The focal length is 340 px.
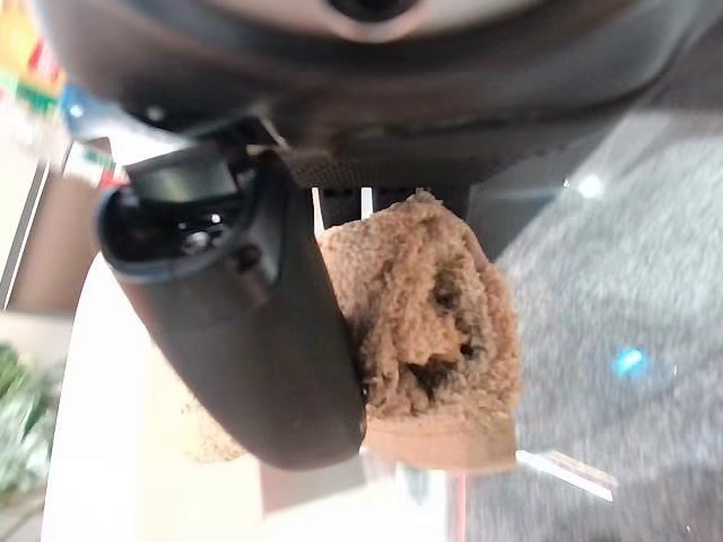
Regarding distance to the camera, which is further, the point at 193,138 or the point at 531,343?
the point at 531,343

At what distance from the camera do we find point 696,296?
35.9cm

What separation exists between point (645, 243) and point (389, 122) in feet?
1.57

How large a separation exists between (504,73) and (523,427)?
479mm

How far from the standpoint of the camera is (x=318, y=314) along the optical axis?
0.07 meters

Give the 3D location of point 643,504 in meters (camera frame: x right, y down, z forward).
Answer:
(0.289, 0.229, 0.345)

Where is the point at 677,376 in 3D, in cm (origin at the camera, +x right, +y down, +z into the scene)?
(32.9, 10.0, 35.4)

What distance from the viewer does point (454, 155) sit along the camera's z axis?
62 millimetres

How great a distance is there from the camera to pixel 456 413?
0.10m

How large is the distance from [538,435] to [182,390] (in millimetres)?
437

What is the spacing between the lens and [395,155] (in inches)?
2.43

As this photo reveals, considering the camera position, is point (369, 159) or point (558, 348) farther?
point (558, 348)

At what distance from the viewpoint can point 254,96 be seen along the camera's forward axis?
48 millimetres

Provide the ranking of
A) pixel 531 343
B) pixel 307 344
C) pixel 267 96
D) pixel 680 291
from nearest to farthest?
pixel 267 96 → pixel 307 344 → pixel 680 291 → pixel 531 343

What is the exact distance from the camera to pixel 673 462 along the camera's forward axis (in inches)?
13.33

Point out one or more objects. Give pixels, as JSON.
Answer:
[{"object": "bunched cloth", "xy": [436, 305]}]

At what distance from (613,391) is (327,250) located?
17.12 inches

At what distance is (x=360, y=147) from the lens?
0.06m
